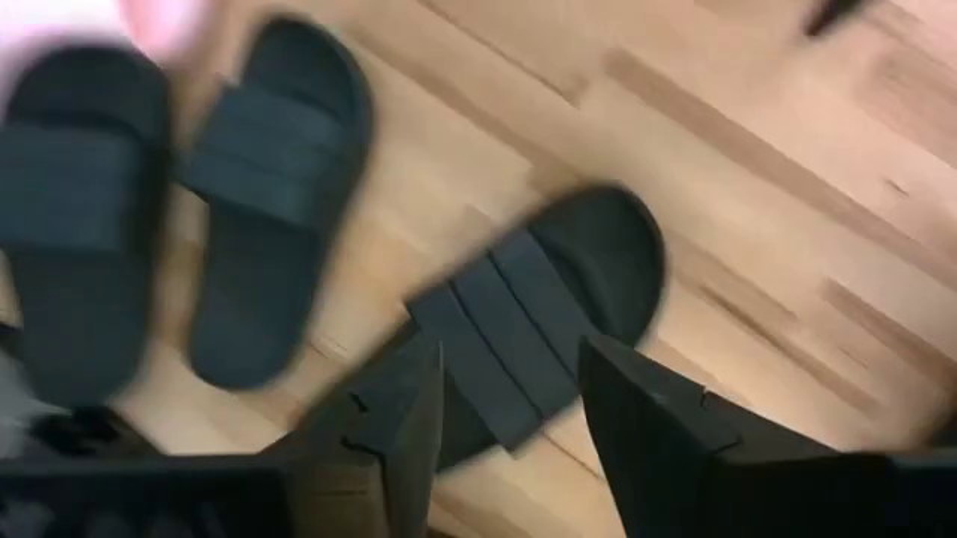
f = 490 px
how far r the fingers from the black slide at pixel (533,323)
Answer in cm. Roughly is fine.
16
